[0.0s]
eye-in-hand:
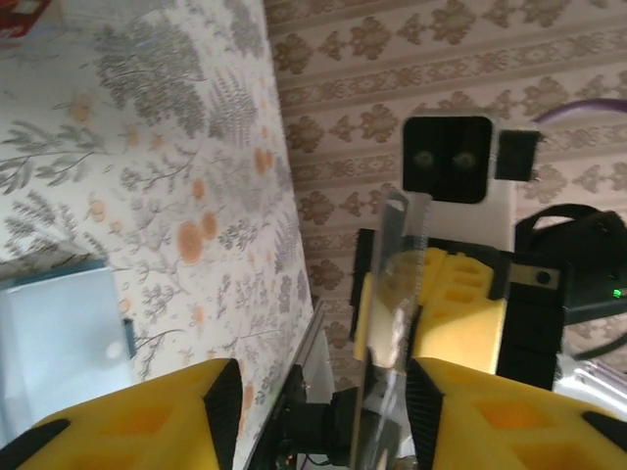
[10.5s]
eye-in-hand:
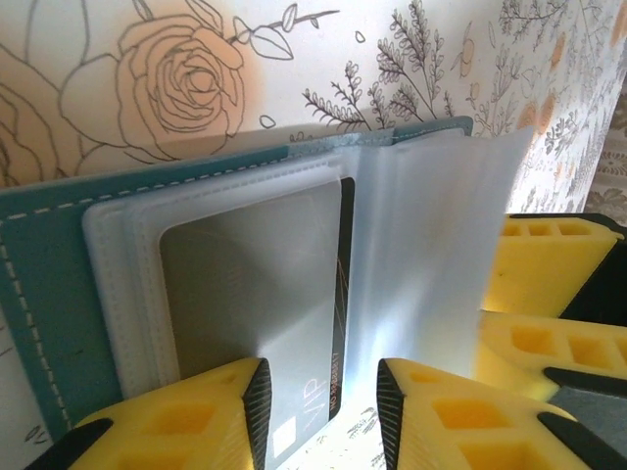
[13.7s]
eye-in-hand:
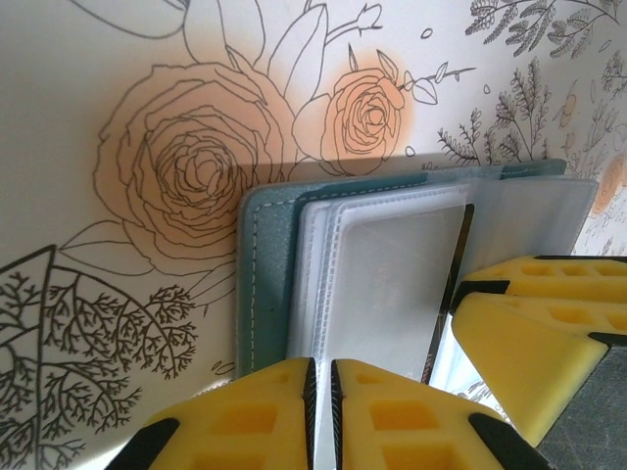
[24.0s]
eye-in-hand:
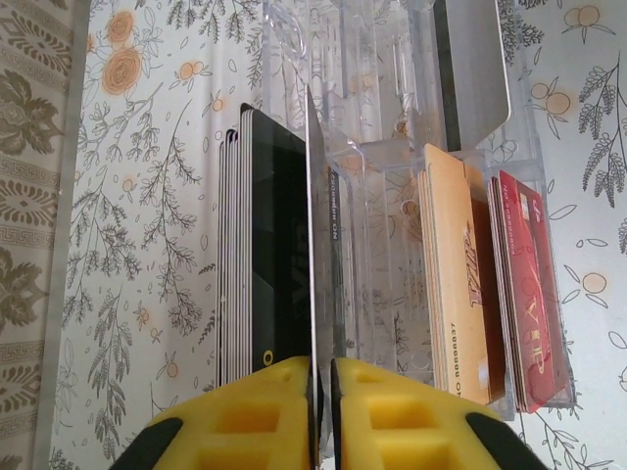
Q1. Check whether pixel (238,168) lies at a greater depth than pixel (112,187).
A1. No

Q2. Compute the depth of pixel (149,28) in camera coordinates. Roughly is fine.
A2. 12 inches.

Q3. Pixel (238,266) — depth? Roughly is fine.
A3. Maybe 4 inches.

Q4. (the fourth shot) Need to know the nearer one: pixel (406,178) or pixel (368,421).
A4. Pixel (368,421) is closer to the camera.

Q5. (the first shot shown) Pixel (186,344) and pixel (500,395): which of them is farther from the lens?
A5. I'd go with pixel (186,344).

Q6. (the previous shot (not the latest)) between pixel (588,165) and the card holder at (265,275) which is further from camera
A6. Pixel (588,165), I'd say.

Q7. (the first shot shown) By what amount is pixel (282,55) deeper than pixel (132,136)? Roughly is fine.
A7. Approximately 16 inches.

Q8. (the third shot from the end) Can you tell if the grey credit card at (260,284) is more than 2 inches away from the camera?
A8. Yes

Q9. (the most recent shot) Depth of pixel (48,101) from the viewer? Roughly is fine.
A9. I'd estimate 13 inches.

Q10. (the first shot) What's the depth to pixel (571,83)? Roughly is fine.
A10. 23 inches or so.

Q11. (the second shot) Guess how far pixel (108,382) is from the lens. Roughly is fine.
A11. 3 inches, roughly.

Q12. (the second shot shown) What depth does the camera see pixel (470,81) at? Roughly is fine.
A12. Close to 6 inches.

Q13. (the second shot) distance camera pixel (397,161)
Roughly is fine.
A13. Roughly 4 inches from the viewpoint.

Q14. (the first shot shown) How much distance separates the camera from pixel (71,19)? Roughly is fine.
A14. Its depth is about 9 inches.

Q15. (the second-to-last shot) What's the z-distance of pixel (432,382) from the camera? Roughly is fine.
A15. I'd say 6 inches.

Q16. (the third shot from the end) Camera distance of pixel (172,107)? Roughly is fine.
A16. 3 inches or so.

